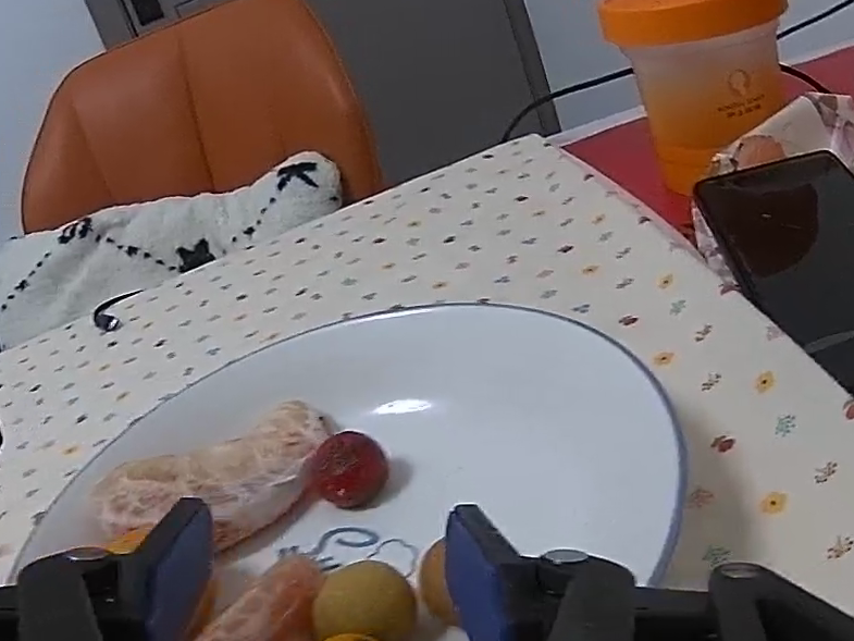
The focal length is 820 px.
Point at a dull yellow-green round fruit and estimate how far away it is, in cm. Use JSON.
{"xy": [362, 602], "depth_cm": 20.2}
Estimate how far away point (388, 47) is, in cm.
171.0
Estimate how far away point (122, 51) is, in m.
1.02
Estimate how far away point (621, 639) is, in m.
0.07
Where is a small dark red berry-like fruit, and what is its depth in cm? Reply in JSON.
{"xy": [348, 467], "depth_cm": 26.5}
